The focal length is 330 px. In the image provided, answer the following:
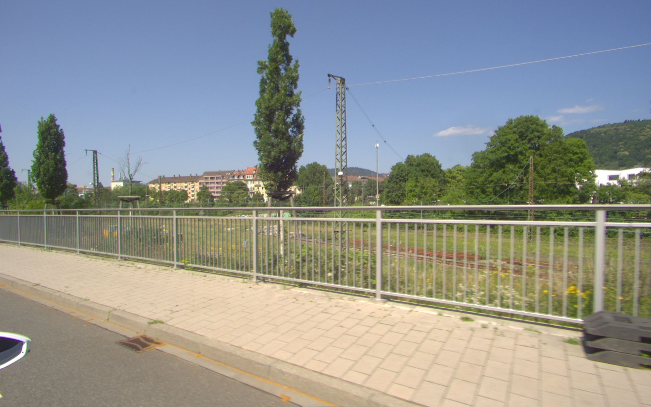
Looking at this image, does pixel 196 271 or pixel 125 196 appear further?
pixel 125 196

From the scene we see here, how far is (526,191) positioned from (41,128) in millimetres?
80053

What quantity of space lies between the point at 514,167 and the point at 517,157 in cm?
225

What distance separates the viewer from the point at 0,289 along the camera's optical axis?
21.1 feet

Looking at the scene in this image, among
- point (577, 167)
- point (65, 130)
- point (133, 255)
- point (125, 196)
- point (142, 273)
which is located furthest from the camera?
point (577, 167)

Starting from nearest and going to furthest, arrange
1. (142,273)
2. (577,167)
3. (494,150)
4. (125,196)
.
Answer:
(142,273), (125,196), (577,167), (494,150)

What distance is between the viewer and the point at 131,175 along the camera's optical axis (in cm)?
1198

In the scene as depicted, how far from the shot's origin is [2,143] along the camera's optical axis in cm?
1931

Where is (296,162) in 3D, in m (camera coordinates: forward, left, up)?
(8.08, 0.72, 1.11)

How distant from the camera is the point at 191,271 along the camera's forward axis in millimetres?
7111

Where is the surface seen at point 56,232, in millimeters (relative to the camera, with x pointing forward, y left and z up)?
(11016, 8924, -717)

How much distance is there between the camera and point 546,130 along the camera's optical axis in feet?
239

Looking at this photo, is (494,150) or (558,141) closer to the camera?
(558,141)

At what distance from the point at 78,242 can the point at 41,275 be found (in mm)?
3454

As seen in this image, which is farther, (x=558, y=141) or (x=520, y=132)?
(x=520, y=132)

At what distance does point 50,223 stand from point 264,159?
8.85 meters

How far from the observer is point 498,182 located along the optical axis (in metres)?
72.2

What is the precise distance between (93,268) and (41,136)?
11.9m

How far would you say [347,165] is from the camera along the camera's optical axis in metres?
22.4

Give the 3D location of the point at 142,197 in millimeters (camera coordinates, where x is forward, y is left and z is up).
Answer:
(12010, 6631, 436)

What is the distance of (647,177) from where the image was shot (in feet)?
193

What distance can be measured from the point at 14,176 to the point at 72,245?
14.4 m

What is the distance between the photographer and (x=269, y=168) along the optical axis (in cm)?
790
